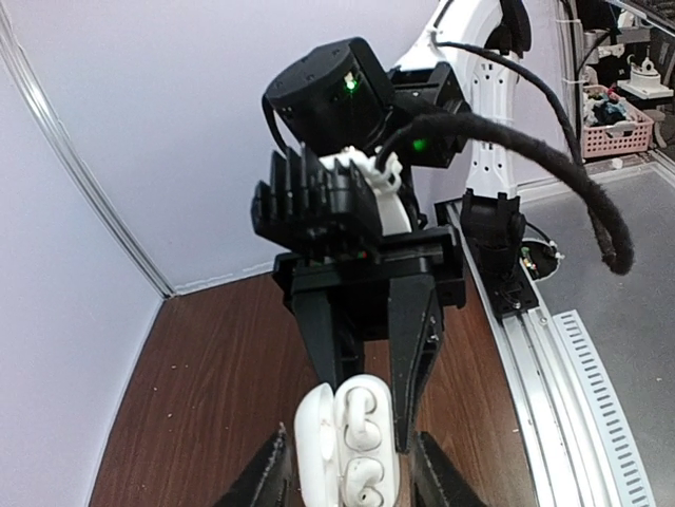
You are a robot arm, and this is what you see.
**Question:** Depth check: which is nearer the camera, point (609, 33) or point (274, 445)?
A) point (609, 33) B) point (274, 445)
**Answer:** B

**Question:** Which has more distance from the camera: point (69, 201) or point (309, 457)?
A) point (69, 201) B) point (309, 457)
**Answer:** A

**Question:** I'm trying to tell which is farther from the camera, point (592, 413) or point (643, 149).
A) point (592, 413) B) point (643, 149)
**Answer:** B

